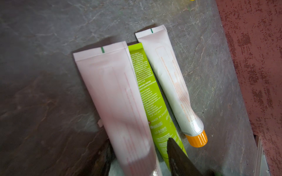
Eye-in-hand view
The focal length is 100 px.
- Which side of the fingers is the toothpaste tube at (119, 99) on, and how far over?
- left 18 millimetres
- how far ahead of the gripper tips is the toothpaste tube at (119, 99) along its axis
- 11 millimetres
